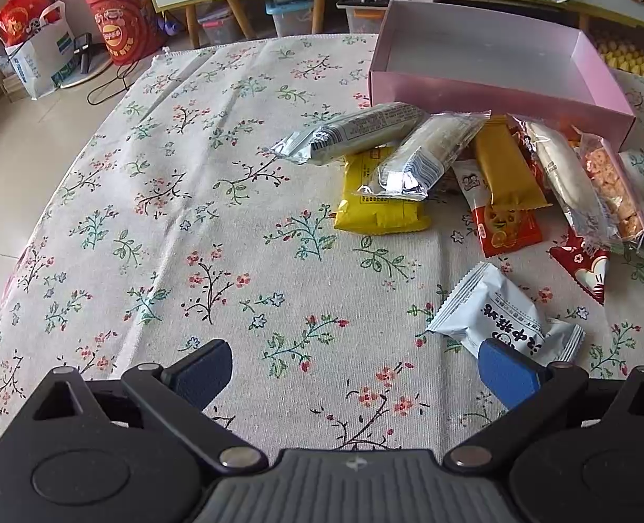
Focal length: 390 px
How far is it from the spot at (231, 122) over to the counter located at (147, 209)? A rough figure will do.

around 12 cm

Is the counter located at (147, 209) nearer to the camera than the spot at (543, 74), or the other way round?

the counter located at (147, 209)

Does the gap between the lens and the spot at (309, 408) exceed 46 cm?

nope

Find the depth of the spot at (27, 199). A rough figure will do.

around 93 cm

